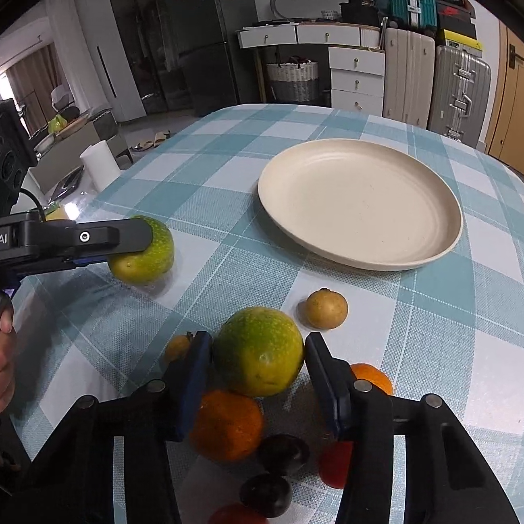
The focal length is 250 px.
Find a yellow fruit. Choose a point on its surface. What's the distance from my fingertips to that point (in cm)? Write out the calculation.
Where the fingertips would meet: at (260, 347), depth ≈ 12.9 cm
Yellow fruit: at (326, 308), depth ≈ 13.9 cm
Forward = object depth - fingertip depth = 13.9 - 12.9 = 1.0 cm
Right of the fingertips ≈ 3.8 cm
Down from the fingertips ≈ -1.9 cm
Straight-line distance = √(forward² + right² + down²) = √(1.0² + 3.8² + (-1.9)²) = 4.4 cm
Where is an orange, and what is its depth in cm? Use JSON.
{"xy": [229, 423], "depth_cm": 10.2}
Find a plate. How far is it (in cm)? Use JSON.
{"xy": [362, 204], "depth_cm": 21.3}
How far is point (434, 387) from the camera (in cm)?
11.8
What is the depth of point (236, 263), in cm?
19.7
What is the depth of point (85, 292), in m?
0.205
